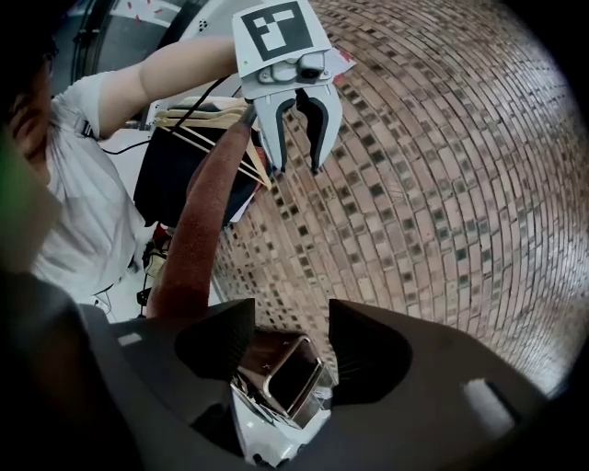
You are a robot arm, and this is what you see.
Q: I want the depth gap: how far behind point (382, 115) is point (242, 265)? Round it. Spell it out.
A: Sixty-two centimetres
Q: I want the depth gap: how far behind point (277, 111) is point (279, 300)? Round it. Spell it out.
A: Seventy-three centimetres
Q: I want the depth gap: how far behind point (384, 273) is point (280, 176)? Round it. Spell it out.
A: Eighteen centimetres
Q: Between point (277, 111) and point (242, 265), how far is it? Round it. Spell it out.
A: One hundred two centimetres
